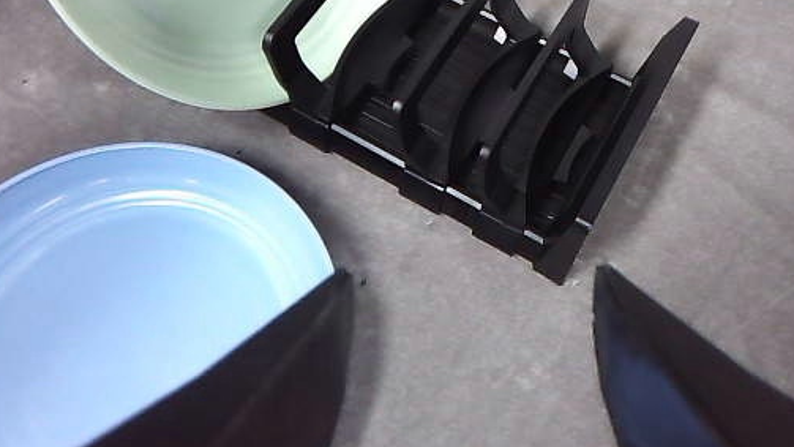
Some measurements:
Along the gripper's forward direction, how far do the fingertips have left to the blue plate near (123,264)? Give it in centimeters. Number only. 18.4
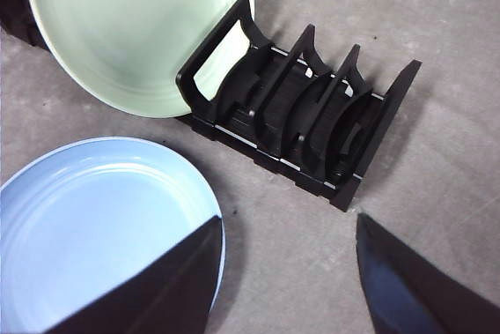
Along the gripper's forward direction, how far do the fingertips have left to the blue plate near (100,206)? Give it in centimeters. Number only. 18.6
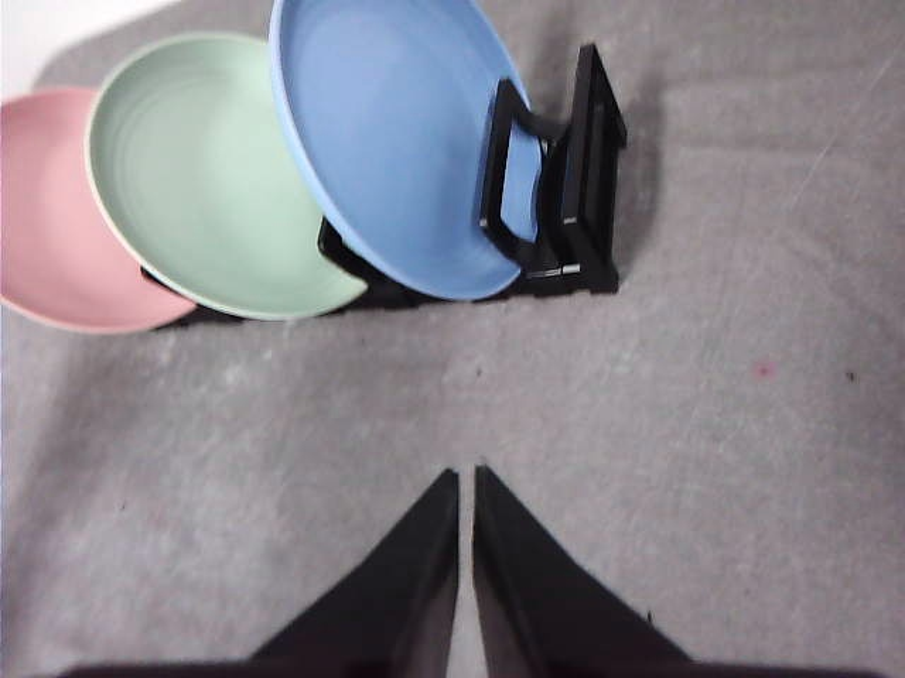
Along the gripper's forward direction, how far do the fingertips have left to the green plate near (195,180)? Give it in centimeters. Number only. 31.6
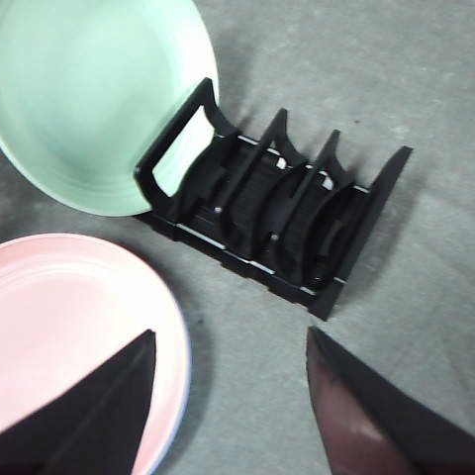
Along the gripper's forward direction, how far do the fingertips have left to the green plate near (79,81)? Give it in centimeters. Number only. 24.8
